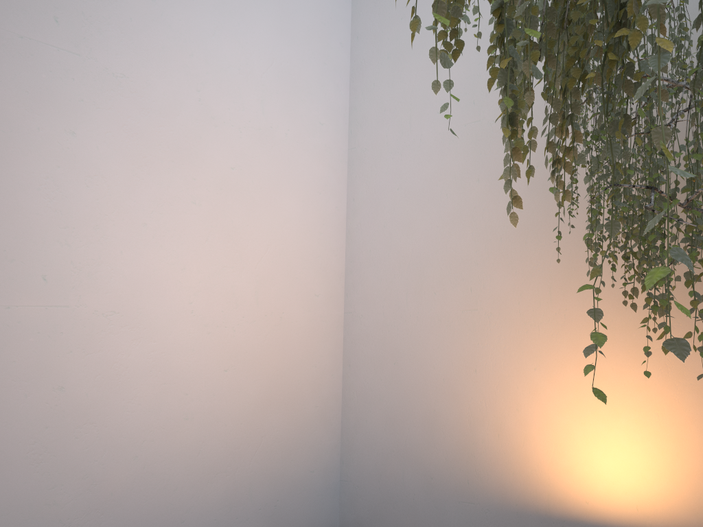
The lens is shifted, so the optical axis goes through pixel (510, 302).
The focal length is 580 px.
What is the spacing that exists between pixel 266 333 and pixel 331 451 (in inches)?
29.3

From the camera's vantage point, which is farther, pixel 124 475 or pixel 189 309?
pixel 189 309

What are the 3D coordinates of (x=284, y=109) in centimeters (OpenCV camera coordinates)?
(-111, -92, 275)

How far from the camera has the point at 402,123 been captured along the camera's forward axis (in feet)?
9.56

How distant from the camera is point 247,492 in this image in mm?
2561

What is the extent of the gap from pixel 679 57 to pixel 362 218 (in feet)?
6.43

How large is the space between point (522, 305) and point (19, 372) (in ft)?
5.81

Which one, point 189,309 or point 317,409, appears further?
point 317,409

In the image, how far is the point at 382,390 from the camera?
9.54 feet

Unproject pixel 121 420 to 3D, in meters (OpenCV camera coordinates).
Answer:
(-1.43, 0.43, 2.12)

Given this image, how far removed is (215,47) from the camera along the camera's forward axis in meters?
2.45

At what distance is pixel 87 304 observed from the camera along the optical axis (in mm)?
2028

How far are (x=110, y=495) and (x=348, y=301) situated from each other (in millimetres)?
1323

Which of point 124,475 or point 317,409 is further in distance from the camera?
point 317,409

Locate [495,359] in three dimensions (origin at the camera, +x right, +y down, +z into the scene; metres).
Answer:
(-0.08, 0.25, 2.58)

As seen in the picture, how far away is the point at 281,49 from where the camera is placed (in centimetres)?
274

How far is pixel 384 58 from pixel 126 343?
1.81m

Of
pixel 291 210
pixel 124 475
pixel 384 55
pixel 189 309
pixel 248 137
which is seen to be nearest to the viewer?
pixel 124 475

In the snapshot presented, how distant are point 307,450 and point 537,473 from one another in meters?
1.18

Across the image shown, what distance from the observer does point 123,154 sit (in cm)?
214

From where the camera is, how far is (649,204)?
101 centimetres

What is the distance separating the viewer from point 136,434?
216cm

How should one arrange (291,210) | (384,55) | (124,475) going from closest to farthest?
(124,475)
(291,210)
(384,55)
